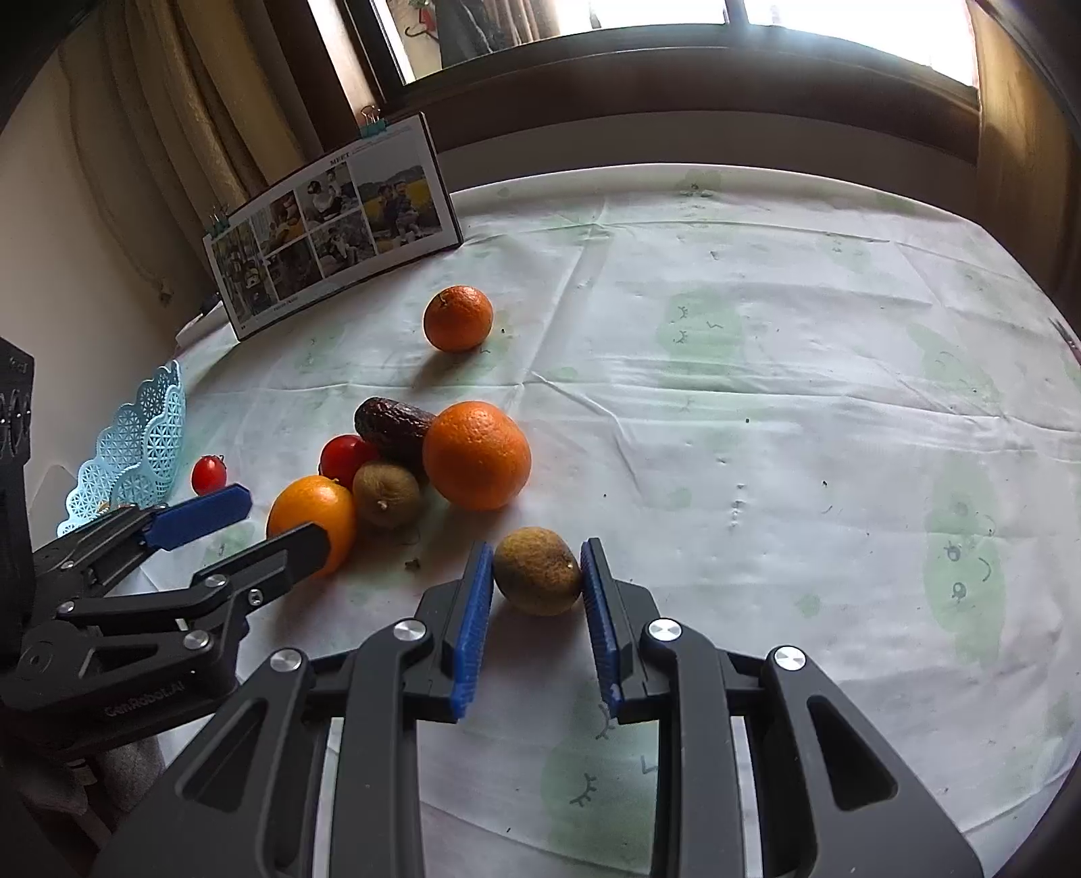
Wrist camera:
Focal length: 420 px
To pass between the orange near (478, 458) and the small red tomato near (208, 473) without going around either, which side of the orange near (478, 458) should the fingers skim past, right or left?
left

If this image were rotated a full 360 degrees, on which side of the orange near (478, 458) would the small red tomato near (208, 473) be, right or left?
left

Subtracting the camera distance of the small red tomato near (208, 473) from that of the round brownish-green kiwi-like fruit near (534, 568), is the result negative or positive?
negative

